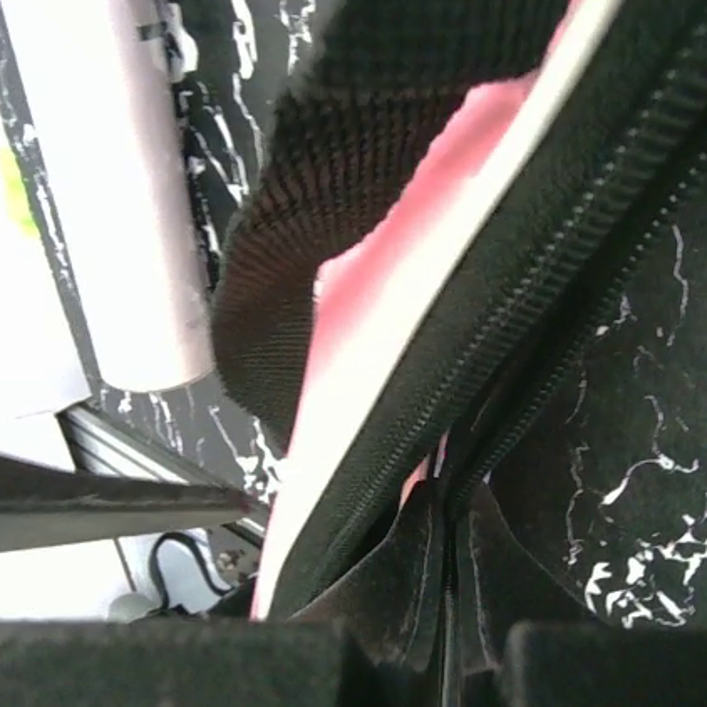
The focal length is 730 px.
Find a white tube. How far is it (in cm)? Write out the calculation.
Position in the image: (87, 46)
Edges: (53, 196), (182, 170)
Apparent size = sqrt((182 - 53)^2 + (196 - 170)^2) = 132 px
Actual size: about 6.3 cm
Distance from the camera = focal length * actual size / apparent size = 730 * 6.3 / 132 = 34.8 cm
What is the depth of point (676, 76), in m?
0.061
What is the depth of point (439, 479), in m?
0.121
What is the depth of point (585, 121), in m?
0.066
